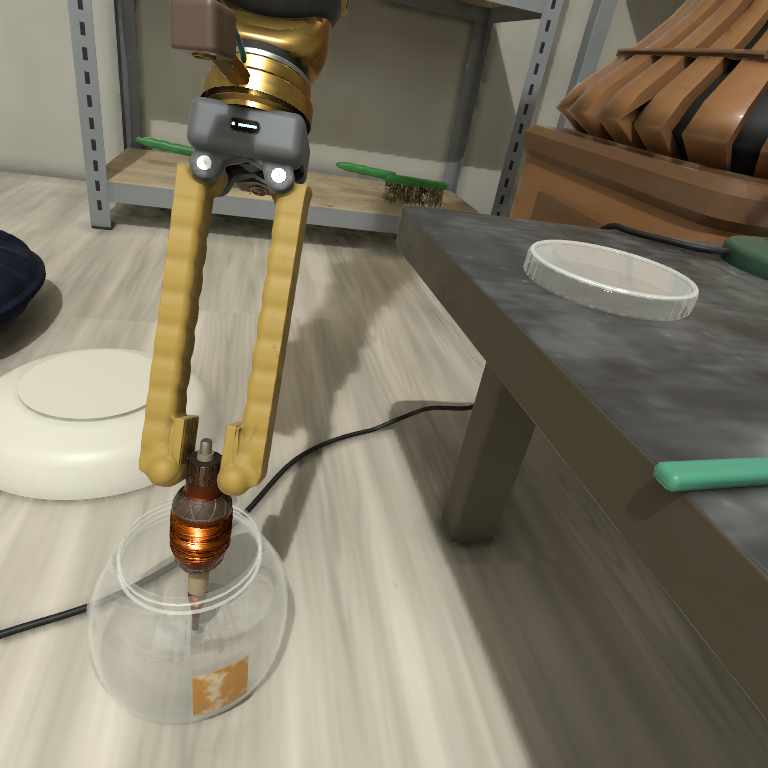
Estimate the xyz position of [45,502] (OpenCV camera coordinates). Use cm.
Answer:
(-30.2, 10.6, 48.5)

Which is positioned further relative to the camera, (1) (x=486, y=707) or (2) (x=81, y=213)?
(2) (x=81, y=213)

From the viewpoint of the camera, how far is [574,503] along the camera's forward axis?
1.986 feet

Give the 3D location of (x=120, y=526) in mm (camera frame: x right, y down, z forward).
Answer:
(-230, 125, 476)

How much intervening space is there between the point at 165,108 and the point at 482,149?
2.849 feet

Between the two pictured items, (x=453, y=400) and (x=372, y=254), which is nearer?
(x=453, y=400)

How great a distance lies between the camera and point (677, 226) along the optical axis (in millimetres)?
600

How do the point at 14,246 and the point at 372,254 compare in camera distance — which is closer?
the point at 14,246

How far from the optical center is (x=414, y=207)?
0.43m

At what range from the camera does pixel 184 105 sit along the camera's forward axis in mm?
1387

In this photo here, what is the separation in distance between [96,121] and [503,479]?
1.02 metres

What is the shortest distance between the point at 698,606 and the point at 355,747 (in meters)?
0.29

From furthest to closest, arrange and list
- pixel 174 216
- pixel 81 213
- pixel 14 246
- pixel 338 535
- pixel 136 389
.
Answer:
pixel 81 213
pixel 14 246
pixel 136 389
pixel 338 535
pixel 174 216

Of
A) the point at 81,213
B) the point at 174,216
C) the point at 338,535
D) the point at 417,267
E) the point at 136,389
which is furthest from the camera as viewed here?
the point at 81,213

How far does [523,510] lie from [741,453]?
1.375 ft

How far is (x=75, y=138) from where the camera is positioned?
1.38 meters

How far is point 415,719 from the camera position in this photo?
0.37 meters

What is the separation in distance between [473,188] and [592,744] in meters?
1.52

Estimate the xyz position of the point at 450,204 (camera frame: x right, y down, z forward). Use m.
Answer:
(0.177, -0.477, 1.445)

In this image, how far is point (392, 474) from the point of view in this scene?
0.60 m

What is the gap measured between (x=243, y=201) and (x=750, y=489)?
1.15 m

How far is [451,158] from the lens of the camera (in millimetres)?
1579

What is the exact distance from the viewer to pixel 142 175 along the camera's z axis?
116.7 centimetres
